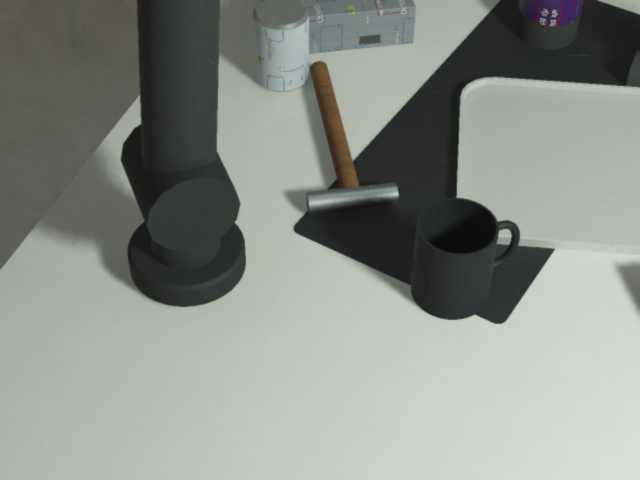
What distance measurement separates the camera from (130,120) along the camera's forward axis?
158.0 cm

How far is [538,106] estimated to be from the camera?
160.0 cm

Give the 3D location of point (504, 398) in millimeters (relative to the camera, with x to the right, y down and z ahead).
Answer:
(196, 168, 1264)

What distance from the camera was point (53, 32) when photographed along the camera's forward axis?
2959mm

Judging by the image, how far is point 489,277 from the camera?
4.334ft

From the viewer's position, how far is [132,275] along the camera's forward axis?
1.36 m

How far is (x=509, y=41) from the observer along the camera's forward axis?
67.21 inches

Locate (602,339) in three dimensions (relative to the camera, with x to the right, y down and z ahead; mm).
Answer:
(313, 110, 1322)

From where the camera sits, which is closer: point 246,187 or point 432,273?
point 432,273

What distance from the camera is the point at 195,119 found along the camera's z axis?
119.8cm

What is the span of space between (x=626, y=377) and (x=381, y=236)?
1.090 feet

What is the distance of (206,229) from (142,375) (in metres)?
0.17

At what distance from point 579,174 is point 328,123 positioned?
12.84 inches

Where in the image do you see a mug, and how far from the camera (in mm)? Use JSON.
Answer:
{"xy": [455, 274], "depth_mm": 1286}

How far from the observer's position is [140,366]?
1.29 m

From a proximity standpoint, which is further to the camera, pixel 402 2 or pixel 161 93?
pixel 402 2

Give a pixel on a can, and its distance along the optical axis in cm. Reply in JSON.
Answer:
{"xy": [281, 44], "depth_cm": 156.2}

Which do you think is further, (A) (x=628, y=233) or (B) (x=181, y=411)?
(A) (x=628, y=233)

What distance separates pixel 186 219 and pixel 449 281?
29.2 centimetres
